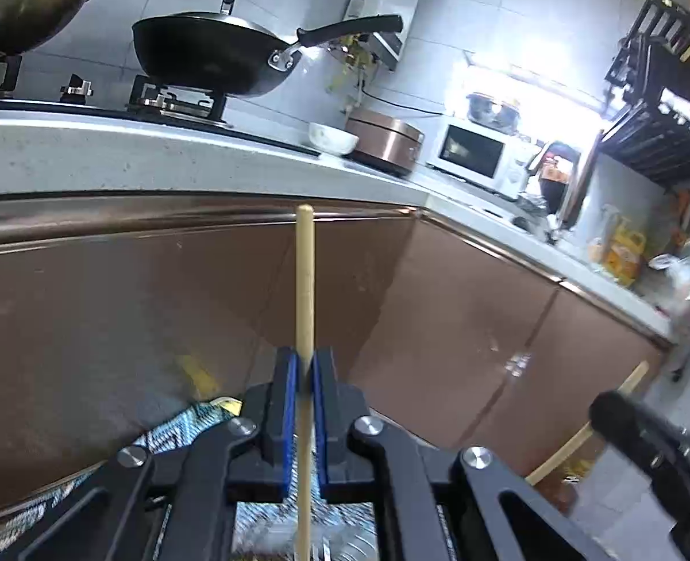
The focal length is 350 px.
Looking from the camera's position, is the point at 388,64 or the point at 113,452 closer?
the point at 113,452

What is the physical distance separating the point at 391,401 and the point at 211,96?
3.318ft

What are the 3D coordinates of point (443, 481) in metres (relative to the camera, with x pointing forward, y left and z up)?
(0.069, -0.023, -0.046)

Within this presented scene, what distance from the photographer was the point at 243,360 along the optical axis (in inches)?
19.48

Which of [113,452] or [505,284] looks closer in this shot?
[113,452]

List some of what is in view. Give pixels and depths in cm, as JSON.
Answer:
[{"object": "upright chopstick", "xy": [305, 291], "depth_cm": 13.0}]

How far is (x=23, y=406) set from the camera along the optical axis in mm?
189

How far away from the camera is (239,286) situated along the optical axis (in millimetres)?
403

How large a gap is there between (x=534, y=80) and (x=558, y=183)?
0.482 m

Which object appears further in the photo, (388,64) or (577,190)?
(388,64)

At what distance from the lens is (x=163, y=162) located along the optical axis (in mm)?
227

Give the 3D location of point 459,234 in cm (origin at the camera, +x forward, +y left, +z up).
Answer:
(93.3, -31.7, 12.4)

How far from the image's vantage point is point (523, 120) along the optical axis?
1.276 m

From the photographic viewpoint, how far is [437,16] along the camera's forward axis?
1284 mm

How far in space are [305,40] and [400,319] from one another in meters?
0.807

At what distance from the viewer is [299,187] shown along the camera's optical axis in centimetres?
40.3

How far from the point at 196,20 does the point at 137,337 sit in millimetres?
438

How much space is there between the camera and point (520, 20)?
113.4 centimetres
